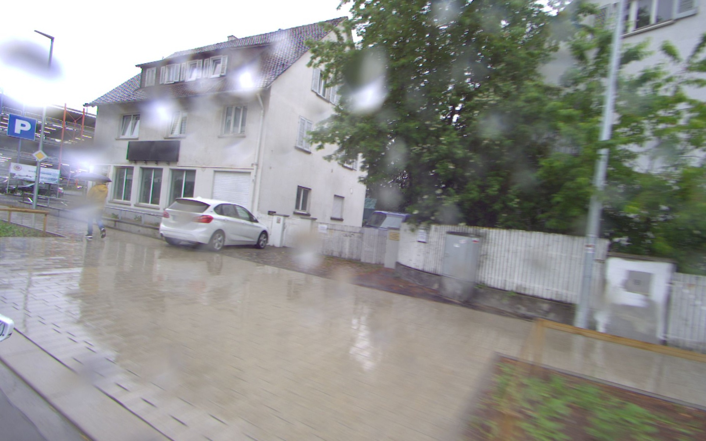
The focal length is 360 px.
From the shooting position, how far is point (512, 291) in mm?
7278

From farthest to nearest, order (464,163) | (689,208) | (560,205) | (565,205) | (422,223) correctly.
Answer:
(422,223), (464,163), (560,205), (565,205), (689,208)

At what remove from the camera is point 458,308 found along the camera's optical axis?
7.38 metres

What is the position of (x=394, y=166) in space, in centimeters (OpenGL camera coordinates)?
(102, 157, -925)

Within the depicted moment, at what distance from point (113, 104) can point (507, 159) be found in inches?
858

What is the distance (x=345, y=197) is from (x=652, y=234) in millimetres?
16002

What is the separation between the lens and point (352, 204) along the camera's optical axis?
22435 mm

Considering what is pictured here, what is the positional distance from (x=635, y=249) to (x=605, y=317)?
1.48 meters

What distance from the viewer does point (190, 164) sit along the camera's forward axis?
59.0 ft

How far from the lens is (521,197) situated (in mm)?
8732

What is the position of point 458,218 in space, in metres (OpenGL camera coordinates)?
(2.52, 0.27, -8.82)

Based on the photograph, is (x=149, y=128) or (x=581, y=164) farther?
(x=149, y=128)

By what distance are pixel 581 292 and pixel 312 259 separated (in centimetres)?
808

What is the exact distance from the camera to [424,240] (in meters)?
9.45

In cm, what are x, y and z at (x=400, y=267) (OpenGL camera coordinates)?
(134, -103, -1045)

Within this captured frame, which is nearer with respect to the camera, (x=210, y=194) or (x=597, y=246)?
(x=597, y=246)

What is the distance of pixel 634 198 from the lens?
6.43 metres

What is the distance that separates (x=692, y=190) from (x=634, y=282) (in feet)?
5.40

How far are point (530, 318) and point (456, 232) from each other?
2491mm

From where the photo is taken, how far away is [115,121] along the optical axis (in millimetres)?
21595

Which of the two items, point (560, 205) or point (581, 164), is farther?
point (560, 205)

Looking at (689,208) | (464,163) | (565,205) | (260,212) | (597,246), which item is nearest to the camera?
(689,208)

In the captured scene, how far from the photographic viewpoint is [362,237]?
13058 mm
